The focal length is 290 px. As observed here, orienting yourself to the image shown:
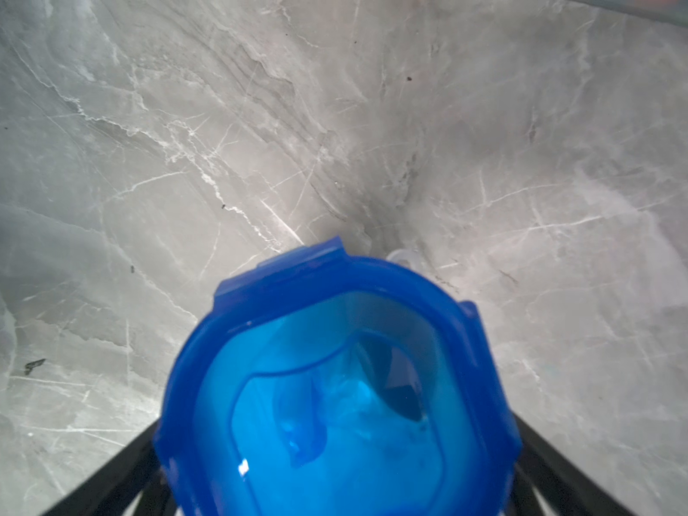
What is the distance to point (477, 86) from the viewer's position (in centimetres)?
20.1

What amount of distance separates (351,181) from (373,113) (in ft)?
0.154

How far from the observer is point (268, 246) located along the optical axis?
21.6 cm

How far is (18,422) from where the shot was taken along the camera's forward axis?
0.774 feet

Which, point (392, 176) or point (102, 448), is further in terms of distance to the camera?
point (102, 448)

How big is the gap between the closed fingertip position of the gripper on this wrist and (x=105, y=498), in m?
0.058

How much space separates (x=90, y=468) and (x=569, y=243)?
40.6 cm

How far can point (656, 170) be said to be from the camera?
20.3 cm

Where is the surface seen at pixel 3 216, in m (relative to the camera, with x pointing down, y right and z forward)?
(-0.030, -0.267, 0.219)

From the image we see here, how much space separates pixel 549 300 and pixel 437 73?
0.560ft

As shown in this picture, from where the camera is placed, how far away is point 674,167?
203 mm

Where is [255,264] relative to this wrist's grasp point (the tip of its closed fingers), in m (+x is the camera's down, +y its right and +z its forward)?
(-0.043, -0.063, 0.121)

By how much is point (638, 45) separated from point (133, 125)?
0.358m

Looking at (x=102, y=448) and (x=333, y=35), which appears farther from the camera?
(x=102, y=448)

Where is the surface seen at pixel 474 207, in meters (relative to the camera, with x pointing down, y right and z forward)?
(-0.034, 0.093, 0.209)

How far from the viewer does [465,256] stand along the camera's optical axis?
0.212 meters

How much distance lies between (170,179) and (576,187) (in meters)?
0.293

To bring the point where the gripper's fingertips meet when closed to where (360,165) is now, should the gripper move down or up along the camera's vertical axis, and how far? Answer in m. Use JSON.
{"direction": "up", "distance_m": 0.110}

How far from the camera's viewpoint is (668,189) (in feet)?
0.670

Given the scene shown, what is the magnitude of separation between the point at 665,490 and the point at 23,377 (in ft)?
1.651

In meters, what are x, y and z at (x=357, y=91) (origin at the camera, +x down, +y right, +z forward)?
(-0.111, 0.010, 0.203)

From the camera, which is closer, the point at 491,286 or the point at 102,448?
the point at 491,286

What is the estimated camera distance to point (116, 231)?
0.715 ft

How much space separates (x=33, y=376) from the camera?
23.2 cm

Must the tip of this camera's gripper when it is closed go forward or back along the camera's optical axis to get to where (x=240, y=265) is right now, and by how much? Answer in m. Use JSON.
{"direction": "forward", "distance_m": 0.122}
